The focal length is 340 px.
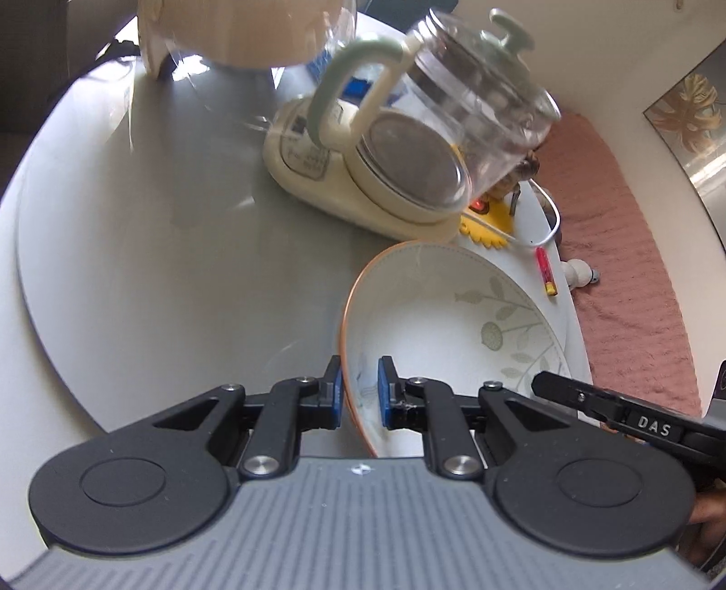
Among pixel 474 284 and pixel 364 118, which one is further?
pixel 364 118

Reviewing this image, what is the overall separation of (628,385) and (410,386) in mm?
1498

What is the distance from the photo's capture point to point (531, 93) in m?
0.22

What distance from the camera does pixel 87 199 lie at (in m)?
0.23

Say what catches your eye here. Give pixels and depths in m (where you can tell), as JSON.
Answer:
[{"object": "round grey table", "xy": [159, 226], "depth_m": 0.249}, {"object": "cream appliance", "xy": [236, 32], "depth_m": 0.237}, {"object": "glass kettle", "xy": [435, 122]}]

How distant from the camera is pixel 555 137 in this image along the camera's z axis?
1.55 metres

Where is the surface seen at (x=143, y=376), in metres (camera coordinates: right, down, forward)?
(-0.149, 0.061, 0.196)

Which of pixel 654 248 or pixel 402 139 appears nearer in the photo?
pixel 402 139

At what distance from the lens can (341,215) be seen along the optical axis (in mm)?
317

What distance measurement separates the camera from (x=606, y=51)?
1.15 metres

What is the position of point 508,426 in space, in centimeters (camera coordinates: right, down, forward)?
(3.6, 3.4, 7.4)

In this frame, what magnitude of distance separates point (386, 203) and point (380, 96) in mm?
102

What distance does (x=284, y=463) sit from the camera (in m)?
0.06

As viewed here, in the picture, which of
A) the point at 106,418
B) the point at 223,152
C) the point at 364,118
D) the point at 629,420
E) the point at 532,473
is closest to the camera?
the point at 532,473

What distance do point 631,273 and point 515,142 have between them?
142.6 cm

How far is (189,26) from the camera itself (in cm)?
21.9

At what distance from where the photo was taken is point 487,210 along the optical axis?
478mm

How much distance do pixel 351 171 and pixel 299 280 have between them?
0.12 meters
